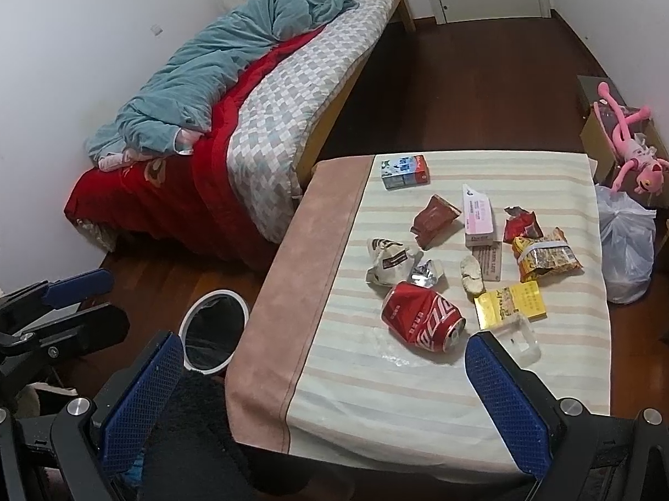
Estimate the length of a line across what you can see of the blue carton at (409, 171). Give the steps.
Actual size ≈ 9.5 cm
Opposite edges: (380, 177), (427, 168)
Size in pixels = √((427 - 380)² + (177 - 168)²) = 48 px
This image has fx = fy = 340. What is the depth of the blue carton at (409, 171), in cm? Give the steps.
Distance from the camera = focal length × actual size / size in pixels = 340 × 9.5 / 48 = 67.3 cm
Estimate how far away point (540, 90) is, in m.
1.346
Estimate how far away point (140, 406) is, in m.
0.080
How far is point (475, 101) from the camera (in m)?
1.465
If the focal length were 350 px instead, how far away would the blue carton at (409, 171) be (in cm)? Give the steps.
Distance from the camera = focal length × actual size / size in pixels = 350 × 9.5 / 48 = 69.3 cm
